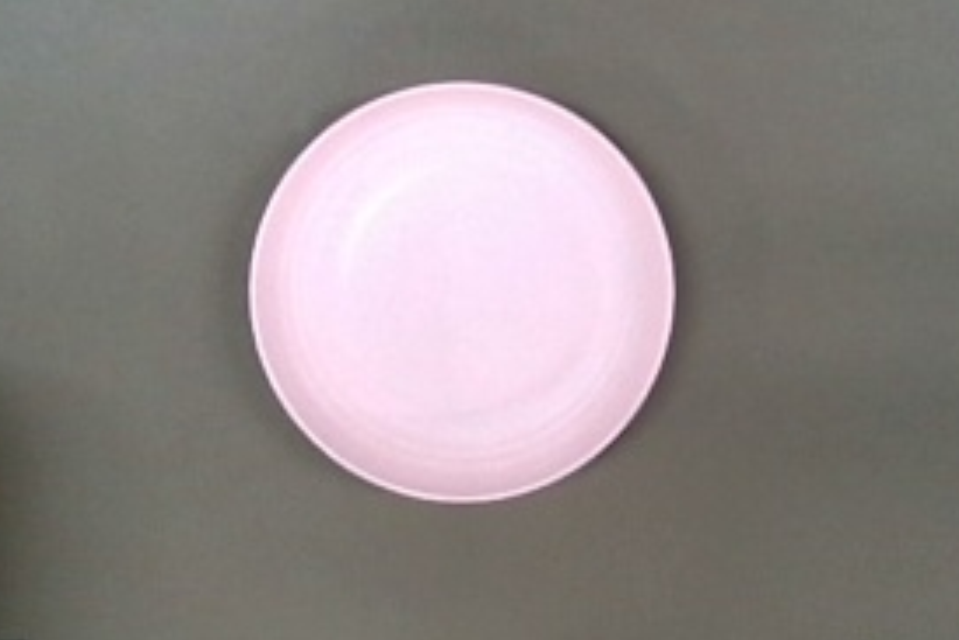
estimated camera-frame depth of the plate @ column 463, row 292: 26.0 in
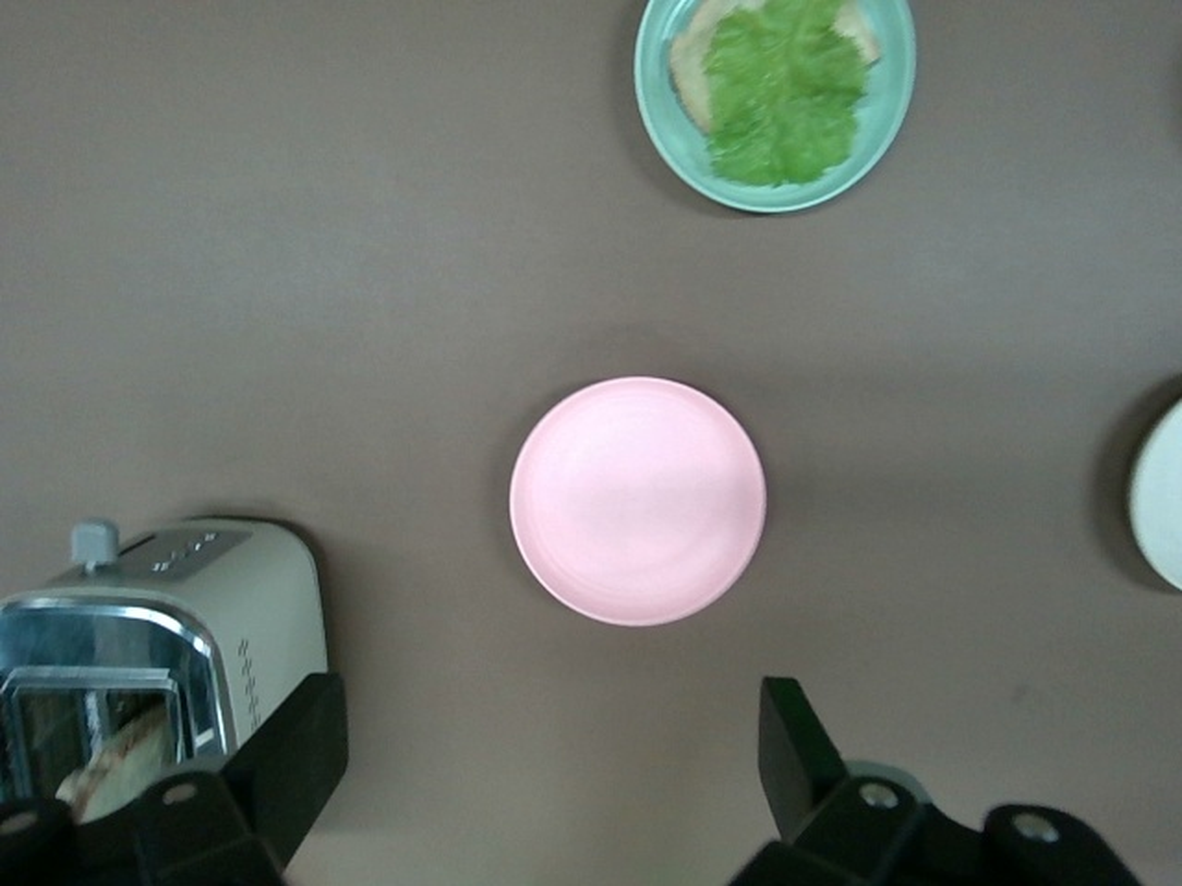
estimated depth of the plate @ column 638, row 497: 23.1 in
